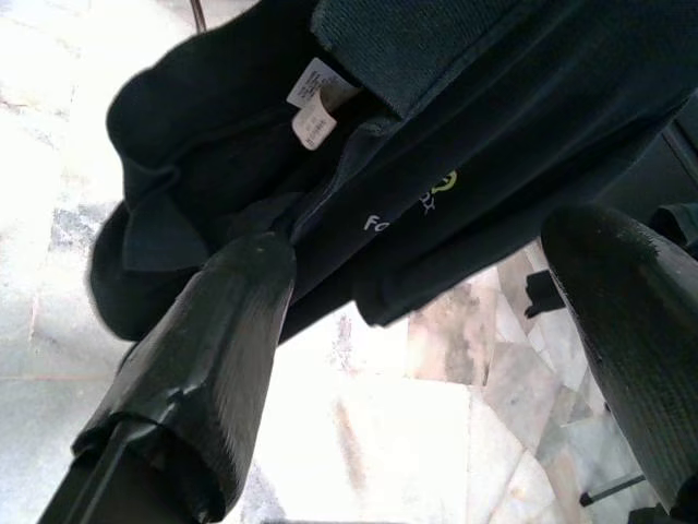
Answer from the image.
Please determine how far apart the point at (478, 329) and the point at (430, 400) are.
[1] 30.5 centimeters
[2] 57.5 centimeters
[1] 30.5 centimeters
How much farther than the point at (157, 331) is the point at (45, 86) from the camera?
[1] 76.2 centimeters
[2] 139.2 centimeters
[1] 76.2 centimeters
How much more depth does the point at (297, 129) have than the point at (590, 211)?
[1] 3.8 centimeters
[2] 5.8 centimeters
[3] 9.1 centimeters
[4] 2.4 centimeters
[1] 3.8 centimeters
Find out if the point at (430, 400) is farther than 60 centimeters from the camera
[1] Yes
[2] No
[1] Yes
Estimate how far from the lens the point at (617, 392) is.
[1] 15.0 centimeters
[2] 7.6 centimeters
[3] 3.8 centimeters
[2] 7.6 centimeters
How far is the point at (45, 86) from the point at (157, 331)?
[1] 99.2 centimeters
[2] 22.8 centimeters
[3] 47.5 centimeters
[1] 99.2 centimeters
